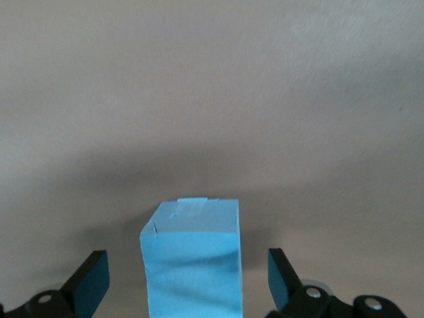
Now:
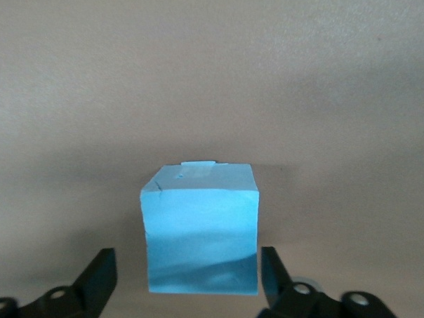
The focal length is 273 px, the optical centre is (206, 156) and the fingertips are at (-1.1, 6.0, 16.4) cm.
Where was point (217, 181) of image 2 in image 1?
[206, 221]
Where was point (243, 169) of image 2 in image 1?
[231, 206]
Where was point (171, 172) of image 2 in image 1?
[168, 210]
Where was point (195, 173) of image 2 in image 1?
[188, 212]
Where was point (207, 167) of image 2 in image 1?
[199, 204]
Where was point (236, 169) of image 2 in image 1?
[225, 206]
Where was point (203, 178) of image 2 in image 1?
[194, 218]
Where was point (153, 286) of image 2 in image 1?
[153, 313]
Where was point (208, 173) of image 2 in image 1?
[200, 212]
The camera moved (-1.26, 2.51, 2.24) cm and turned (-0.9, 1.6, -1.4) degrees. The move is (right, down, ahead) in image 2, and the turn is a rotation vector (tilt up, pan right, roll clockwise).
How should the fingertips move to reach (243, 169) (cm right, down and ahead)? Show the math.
Same point in image 1: (231, 206)
Lens distortion: small
Corrected for the turn = (231, 206) rotated by (0.9, -1.6, 1.4) degrees = (222, 202)
Parallax in y = 202 - 169 = 33 px
Pixels from centre = 202 - 156 = 46 px
Depth = (focal length · move down - pixels from centre · move ahead) / parallax = (273 · 2.51 - 46 · 2.24) / 33 = (685.23 - 103.04) / 33 = 582.19 / 33 = 17.6 cm
Right of the camera = (x - centre x) · depth / focal length = (243 - 206) · 17.6 / 273 = 2.4 cm
Down from the camera = (y - centre y) · depth / focal length = (169 - 156) · 17.6 / 273 = 0.8 cm
Offset = (right, down, depth) - fingertips = (2.4, 0.8, 17.6) - (-1.1, 6.0, 16.4) = (3.5, -5.2, 1.2) cm
Between the fingers? no
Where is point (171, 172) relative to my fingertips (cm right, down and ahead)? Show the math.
Same point in image 1: (168, 210)
Lens distortion: small
Corrected for the turn = (168, 210) rotated by (0.9, -1.6, 1.4) degrees = (159, 205)
Parallax in y = 205 - 172 = 33 px
Pixels from centre = 205 - 156 = 49 px
Depth = (focal length · move down - pixels from centre · move ahead) / parallax = (273 · 2.51 - 49 · 2.24) / 33 = (685.23 - 109.76) / 33 = 575.47 / 33 = 17.4 cm
Right of the camera = (x - centre x) · depth / focal length = (171 - 206) · 17.4 / 273 = -2.2 cm
Down from the camera = (y - centre y) · depth / focal length = (172 - 156) · 17.4 / 273 = 1.0 cm
Offset = (right, down, depth) - fingertips = (-2.2, 1.0, 17.4) - (-1.1, 6.0, 16.4) = (-1.1, -5.0, 1.0) cm
Between the fingers? no
